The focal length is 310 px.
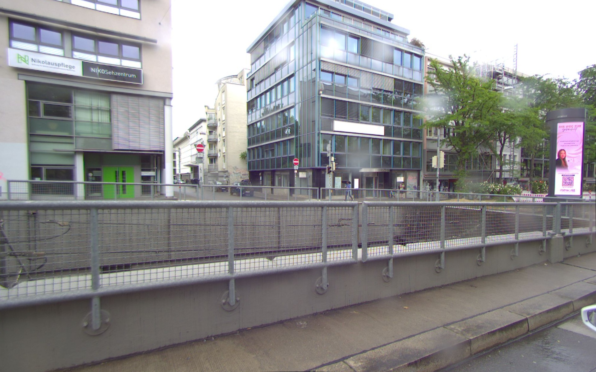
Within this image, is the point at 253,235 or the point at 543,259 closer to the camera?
the point at 543,259

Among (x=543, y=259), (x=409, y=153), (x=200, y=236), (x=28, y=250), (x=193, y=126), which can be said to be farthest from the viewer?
(x=193, y=126)

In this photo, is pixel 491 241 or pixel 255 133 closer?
pixel 491 241

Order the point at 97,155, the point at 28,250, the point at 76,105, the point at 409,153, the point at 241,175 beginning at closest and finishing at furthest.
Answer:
the point at 28,250 < the point at 76,105 < the point at 97,155 < the point at 409,153 < the point at 241,175

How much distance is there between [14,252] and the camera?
8000 mm

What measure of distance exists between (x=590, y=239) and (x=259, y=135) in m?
34.6

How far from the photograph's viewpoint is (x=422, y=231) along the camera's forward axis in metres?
3.98

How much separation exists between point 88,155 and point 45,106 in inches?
139

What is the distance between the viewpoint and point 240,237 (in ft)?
36.4

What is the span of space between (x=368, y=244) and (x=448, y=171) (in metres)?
27.9

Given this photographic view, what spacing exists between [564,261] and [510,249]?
5.38 ft

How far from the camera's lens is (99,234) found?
8931 millimetres

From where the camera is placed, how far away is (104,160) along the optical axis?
20.5 metres

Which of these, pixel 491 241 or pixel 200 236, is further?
pixel 200 236

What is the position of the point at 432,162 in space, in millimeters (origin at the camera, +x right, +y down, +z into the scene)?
(7061, -1336, 16331)

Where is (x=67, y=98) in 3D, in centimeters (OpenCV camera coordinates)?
(-1386, -514, 1816)

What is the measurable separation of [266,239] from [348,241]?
4041 millimetres

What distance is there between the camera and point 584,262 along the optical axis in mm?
5728

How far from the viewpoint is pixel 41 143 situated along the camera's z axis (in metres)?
17.7

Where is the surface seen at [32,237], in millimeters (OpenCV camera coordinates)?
(-7197, 1274, 8201)

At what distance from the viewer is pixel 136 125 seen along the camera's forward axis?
20.0 meters

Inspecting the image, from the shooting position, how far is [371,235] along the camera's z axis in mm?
14426

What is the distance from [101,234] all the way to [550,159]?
1886 centimetres
